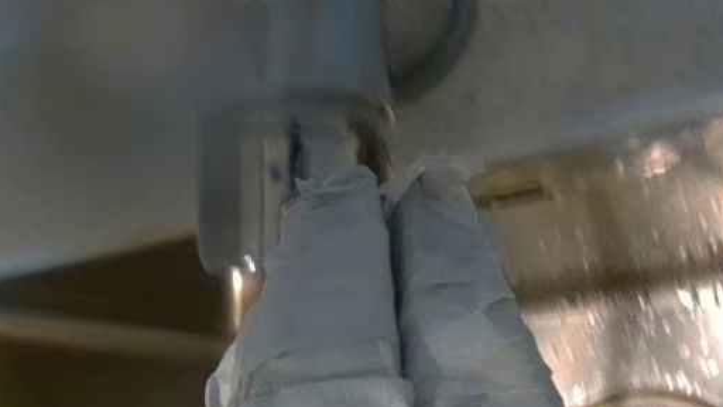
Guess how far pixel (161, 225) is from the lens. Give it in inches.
The distance between the lens and pixel (161, 225) is 12.3 in.
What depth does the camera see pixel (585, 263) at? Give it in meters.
Pixel (585, 263) lies at roughly 0.425 m from the camera.
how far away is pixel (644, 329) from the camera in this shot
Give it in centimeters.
From the viewpoint of this photo, pixel (644, 329) is 42.5 cm away.
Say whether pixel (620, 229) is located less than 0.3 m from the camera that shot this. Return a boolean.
false
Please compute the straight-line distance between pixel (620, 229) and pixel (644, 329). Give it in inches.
The vector from pixel (620, 229) to pixel (644, 329) has a length of 1.9 in.
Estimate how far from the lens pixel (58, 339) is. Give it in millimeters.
The depth of pixel (58, 339) is 437 mm.
